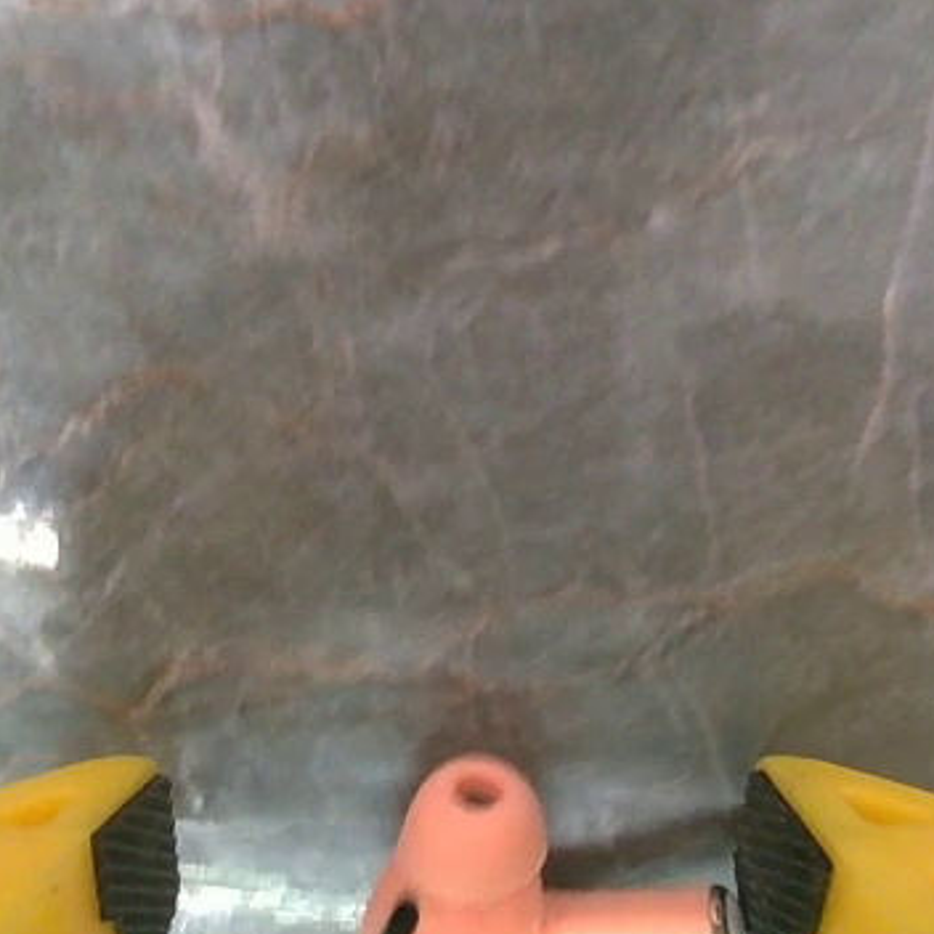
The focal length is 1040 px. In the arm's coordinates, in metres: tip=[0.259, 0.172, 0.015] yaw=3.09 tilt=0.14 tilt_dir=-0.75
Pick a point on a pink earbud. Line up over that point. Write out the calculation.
Pink earbud: at (452, 930)
Where the gripper would land: (455, 803)
Gap right in the image: about 0.000 m
Gap up in the image: about -0.004 m
Image right, in the arm's axes = (cos(yaw), sin(yaw)) = (cos(3.09), sin(3.09)) = (-0.999, 0.052)
Image up, in the arm's axes = (-sin(yaw), cos(yaw)) = (-0.052, -0.999)
Move = gap right * image right + gap up * image up = 0.000 * (-0.999, 0.052) + (-0.004) * (-0.052, -0.999) = (0.000, 0.004) m
Goal = tip + move = (0.259, 0.172) + (0.000, 0.004) = (0.259, 0.176) m
Length of the move = sqrt(0.000^2 + 0.004^2) = 0.004 m
Lined up before moving (within 0.02 m)? 0.004 < 0.02, so yes
